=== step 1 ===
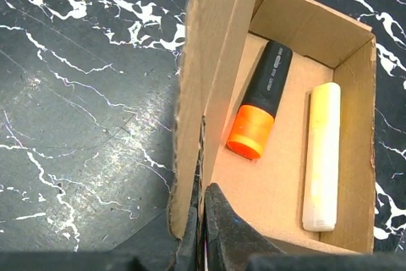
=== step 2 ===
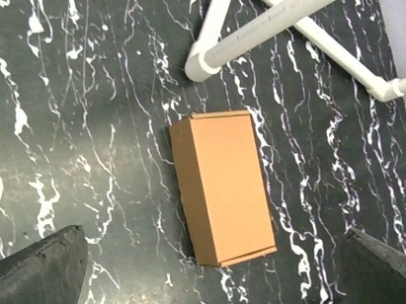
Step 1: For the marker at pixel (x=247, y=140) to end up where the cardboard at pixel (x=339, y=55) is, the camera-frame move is 3.2 inches to the right, 2.7 inches up and 1.8 inches forward.
